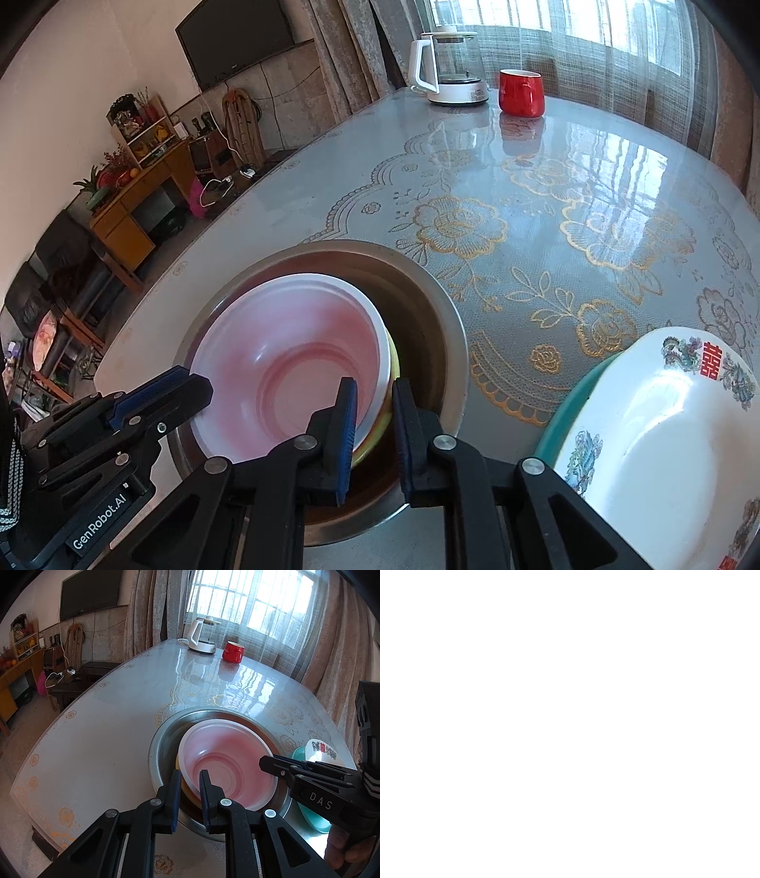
The steel basin at (x=161, y=745) or the red mug at (x=233, y=651): which one is nearer the camera?
=> the steel basin
The pink-tinted white bowl at (x=227, y=759) or the white kettle at (x=202, y=639): which one is nearer the camera?
=> the pink-tinted white bowl
The point at (x=263, y=839) or the point at (x=155, y=666): which one is nearer the camera?
=> the point at (x=263, y=839)
The point at (x=208, y=728) or the point at (x=97, y=701): which one is nearer the camera?
=> the point at (x=208, y=728)
The point at (x=76, y=742) or the point at (x=216, y=858): which one is nearer the camera?
=> the point at (x=216, y=858)
I want to know how far the steel basin at (x=161, y=745) is from the point at (x=216, y=858). Report lengths in millimeters.
=> 147 mm
How far does the camera sit from the point at (x=89, y=801)? Report lengths in millimeters.
=> 136 mm
need distance the pink-tinted white bowl at (x=227, y=759) to the point at (x=89, y=801)
Report lengths in millimeters.
=> 190 mm
